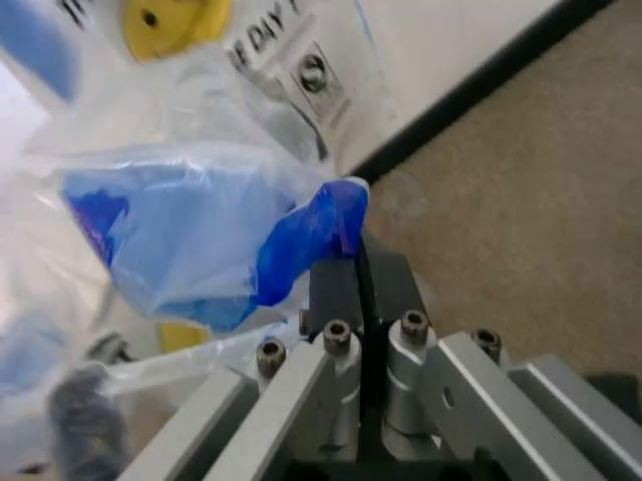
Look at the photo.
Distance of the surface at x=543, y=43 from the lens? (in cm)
46.5 cm
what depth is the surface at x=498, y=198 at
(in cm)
48.1 cm
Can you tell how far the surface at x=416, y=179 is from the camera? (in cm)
57.7 cm
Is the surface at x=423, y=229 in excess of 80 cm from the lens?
Nope
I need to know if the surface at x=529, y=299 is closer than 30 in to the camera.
Yep
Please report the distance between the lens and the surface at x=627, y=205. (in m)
0.383 m
